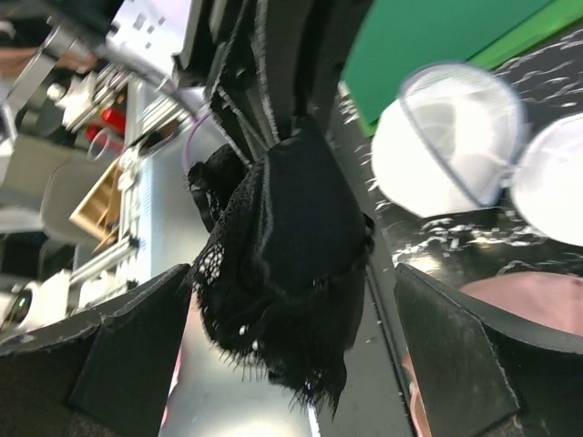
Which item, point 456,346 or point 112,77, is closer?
point 456,346

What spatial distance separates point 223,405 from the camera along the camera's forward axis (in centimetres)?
54.7

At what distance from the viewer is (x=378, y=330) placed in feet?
1.492

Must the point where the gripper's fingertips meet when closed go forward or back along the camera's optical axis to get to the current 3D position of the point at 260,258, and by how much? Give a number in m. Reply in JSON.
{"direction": "back", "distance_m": 0.025}

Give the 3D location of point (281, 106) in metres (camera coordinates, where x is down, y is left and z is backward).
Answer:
(-0.053, 0.006, -0.163)

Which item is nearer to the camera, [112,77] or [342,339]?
[342,339]

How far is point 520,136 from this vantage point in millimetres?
418

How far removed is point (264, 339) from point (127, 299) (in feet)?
0.150

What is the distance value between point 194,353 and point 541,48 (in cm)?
68.9

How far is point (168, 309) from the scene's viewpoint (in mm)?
118

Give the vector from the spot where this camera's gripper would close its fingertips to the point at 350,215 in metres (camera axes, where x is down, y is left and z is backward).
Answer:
(-0.022, -0.025, -0.002)

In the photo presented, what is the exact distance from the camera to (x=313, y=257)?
134mm

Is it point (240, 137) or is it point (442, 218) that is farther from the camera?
point (442, 218)

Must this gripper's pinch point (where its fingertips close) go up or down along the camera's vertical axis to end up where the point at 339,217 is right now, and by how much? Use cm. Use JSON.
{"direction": "up", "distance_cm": 2.2}

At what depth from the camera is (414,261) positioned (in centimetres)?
46.0

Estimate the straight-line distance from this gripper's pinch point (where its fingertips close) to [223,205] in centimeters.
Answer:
7.0

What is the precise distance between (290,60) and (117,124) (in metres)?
1.592

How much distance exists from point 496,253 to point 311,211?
353 millimetres

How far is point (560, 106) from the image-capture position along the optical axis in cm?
42.1

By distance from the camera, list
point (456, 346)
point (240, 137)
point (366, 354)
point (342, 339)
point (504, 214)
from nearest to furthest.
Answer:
point (456, 346) < point (342, 339) < point (240, 137) < point (504, 214) < point (366, 354)

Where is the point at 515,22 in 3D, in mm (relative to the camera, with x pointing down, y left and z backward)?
(-271, -298, -477)

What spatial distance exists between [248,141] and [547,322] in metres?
0.235

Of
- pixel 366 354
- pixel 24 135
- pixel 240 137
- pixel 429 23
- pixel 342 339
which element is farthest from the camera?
pixel 24 135

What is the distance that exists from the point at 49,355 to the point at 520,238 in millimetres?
453

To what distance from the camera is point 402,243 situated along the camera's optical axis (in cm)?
47.8

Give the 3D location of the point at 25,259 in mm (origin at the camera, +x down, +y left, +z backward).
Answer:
(251, 1799, -2356)

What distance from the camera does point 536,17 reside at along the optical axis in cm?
46.5
